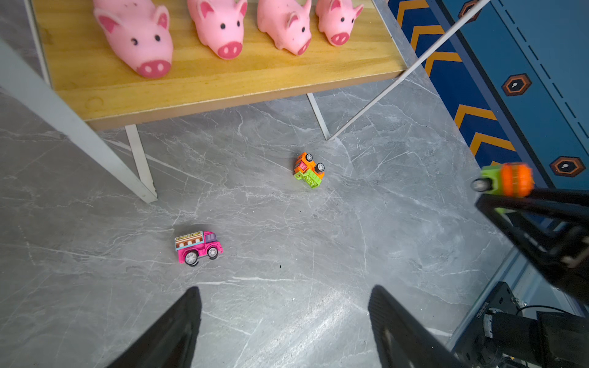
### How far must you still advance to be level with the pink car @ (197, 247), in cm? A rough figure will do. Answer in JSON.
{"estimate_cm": 12}

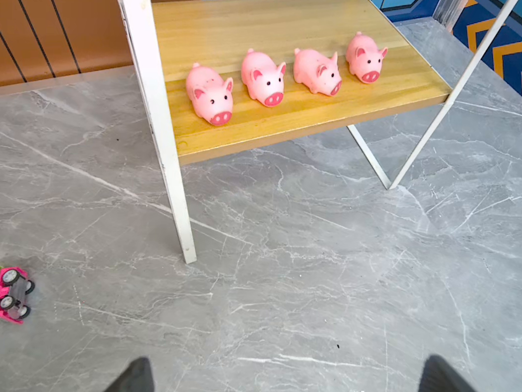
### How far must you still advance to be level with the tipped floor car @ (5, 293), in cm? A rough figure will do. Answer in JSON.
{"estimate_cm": 17}

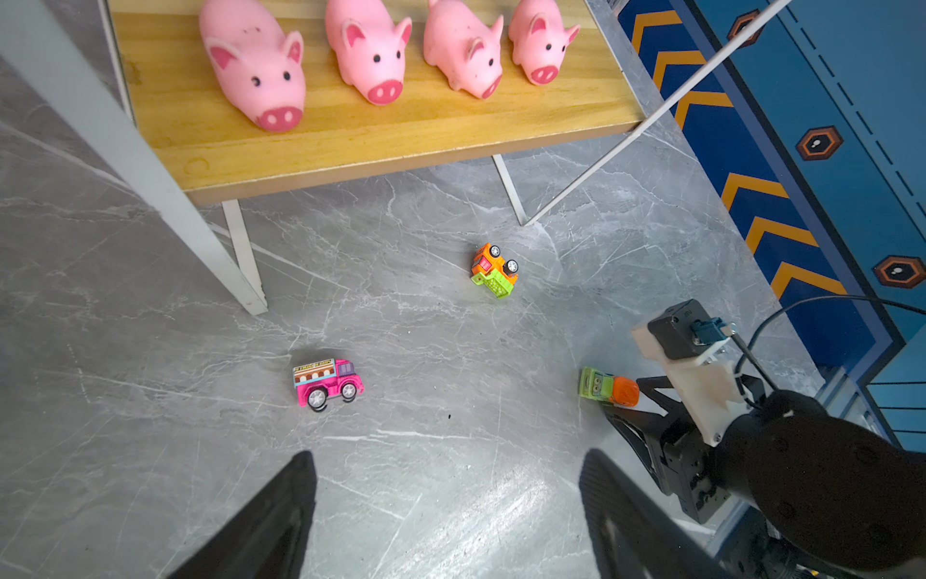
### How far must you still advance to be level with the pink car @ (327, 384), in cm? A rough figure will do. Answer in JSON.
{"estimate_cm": 12}

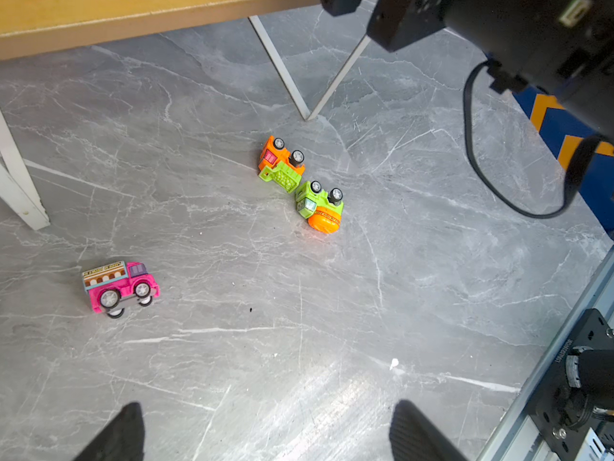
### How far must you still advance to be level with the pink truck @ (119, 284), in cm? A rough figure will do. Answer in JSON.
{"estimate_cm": 14}

